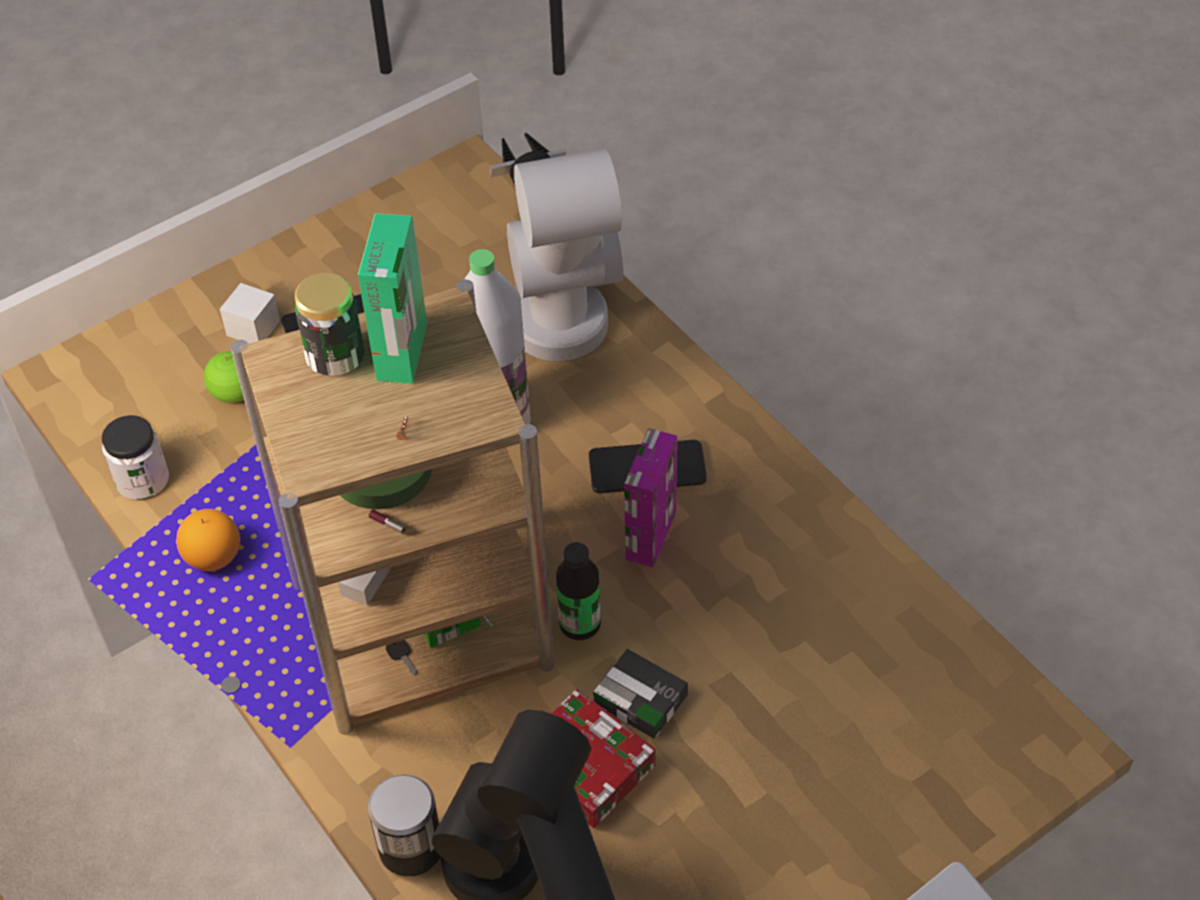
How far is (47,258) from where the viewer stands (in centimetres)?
376.9

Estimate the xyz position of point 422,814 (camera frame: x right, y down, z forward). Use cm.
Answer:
(-19.4, 39.8, 204.5)

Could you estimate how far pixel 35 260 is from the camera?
3766 millimetres

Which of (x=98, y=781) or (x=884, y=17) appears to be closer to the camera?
(x=98, y=781)

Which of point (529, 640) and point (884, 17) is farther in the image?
point (884, 17)

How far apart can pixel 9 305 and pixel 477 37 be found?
6.091 feet

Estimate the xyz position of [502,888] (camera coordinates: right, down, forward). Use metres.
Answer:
(-0.108, 0.485, 2.070)

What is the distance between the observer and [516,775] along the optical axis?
185.2 centimetres

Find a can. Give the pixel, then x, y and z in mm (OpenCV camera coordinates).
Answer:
(404,824), at (-213, 407, 2038)

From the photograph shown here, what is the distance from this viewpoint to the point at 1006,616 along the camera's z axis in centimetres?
318.4

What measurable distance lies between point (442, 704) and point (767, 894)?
17.83 inches

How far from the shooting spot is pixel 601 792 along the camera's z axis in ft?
7.00

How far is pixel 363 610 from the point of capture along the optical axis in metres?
2.15

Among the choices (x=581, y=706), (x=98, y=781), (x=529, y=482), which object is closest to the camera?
(x=529, y=482)

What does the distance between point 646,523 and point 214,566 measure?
1.795 ft

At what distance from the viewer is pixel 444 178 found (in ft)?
9.30

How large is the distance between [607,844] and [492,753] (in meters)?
0.18

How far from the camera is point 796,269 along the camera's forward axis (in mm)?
3704
